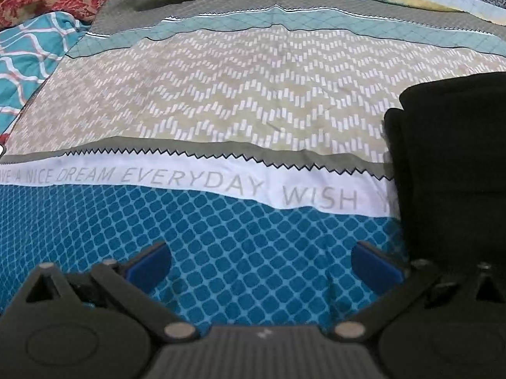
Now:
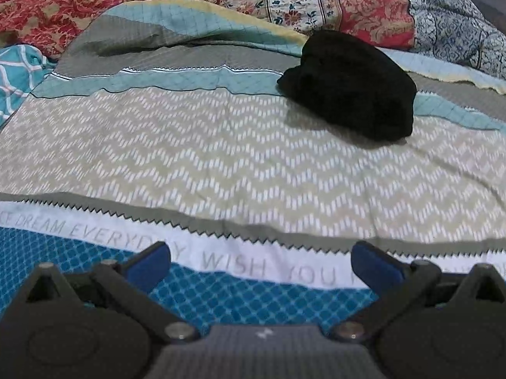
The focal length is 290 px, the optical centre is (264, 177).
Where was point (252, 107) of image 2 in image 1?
[313, 41]
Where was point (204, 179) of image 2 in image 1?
[275, 109]
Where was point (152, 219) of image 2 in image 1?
[220, 154]
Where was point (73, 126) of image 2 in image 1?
[117, 75]
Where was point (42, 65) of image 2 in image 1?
[75, 28]
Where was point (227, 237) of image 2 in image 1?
[309, 168]
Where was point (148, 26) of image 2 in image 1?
out of view
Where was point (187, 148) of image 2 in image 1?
[251, 79]
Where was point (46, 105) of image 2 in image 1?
[84, 63]
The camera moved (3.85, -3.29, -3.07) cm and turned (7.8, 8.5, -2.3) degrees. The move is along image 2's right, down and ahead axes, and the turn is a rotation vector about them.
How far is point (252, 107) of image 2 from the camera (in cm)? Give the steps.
Same point in image 1: (313, 41)
Lens distortion: too large to triangulate
Depth: about 44.9 cm
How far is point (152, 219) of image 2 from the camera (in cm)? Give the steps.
Same point in image 1: (220, 154)
Lens distortion: too large to triangulate
Depth: about 28.4 cm
